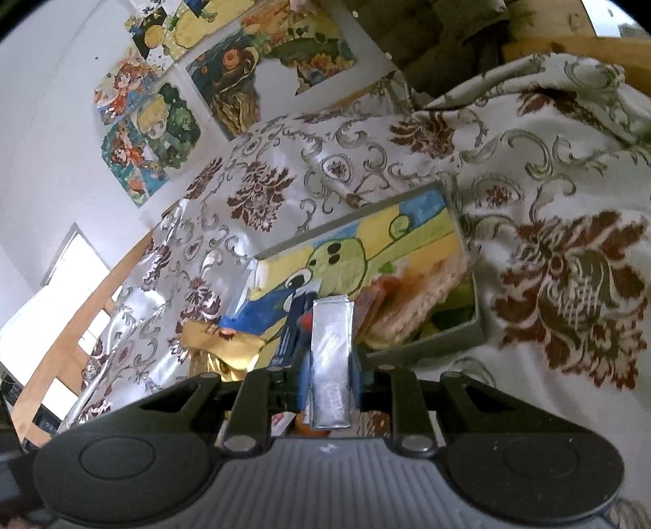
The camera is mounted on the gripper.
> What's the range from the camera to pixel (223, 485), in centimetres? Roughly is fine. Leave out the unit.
4
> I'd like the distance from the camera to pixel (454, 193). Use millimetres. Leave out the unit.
371
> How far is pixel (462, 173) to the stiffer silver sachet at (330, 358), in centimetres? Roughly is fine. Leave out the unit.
35
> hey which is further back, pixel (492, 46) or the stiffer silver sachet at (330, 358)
pixel (492, 46)
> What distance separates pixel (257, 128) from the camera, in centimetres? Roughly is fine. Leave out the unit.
78
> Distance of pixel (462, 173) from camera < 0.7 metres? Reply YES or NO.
YES
